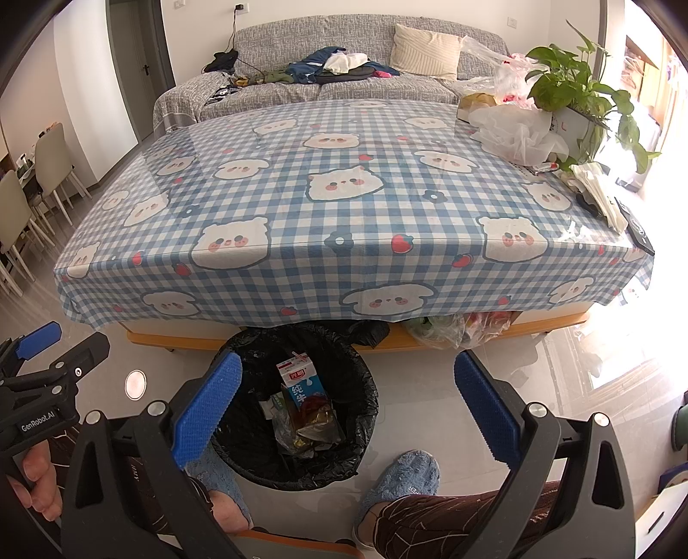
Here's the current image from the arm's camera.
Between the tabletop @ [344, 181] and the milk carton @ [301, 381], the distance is 0.361 metres.
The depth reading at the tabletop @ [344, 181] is 0.347 metres.
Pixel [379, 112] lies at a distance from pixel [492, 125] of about 0.273 metres.
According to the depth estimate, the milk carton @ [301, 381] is 0.473 metres from the camera.
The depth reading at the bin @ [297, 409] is 0.486 metres.
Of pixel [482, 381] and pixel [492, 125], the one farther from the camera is pixel [492, 125].
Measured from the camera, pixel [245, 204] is 0.326 metres away.
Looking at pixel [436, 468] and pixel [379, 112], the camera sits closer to pixel [436, 468].
